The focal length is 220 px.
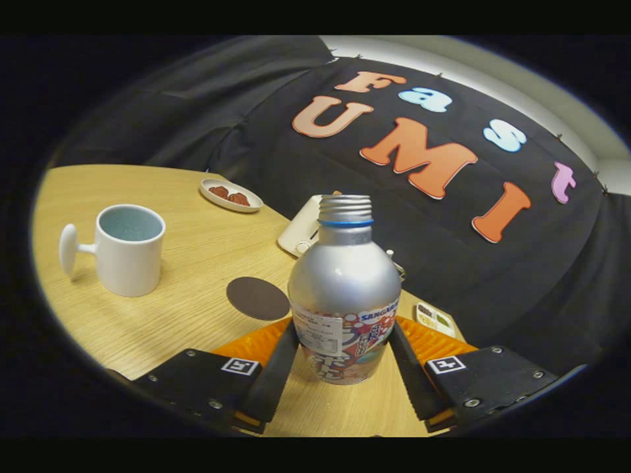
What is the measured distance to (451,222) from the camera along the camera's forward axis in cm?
69.9

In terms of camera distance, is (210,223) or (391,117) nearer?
(210,223)

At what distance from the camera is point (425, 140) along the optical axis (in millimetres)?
679

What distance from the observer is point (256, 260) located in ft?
1.31

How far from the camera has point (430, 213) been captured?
72.6 centimetres

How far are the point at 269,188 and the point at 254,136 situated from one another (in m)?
0.29

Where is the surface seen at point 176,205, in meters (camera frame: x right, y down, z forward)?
(-0.303, -0.080, 0.393)

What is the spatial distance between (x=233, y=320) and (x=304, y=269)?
0.18 metres

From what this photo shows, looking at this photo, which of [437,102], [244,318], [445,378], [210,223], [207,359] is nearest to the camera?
[445,378]

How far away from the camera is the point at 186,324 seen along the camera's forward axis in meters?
0.18

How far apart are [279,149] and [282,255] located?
63.8 centimetres

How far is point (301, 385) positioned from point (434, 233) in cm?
75.2

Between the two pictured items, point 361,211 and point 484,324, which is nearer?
point 361,211

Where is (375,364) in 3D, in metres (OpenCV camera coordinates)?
(0.041, 0.107, 0.125)

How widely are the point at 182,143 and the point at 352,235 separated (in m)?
0.92

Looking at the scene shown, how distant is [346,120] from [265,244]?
0.68 m

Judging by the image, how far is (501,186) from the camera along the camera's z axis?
59.0 cm

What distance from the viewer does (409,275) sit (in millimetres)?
792

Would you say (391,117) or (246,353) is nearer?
(246,353)

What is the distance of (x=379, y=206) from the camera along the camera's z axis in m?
0.79

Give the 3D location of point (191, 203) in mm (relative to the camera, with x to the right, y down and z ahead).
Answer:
(-292, -89, 441)

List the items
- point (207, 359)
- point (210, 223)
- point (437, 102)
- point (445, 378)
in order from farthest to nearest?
point (437, 102) > point (210, 223) > point (207, 359) > point (445, 378)

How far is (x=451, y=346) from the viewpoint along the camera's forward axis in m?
0.08
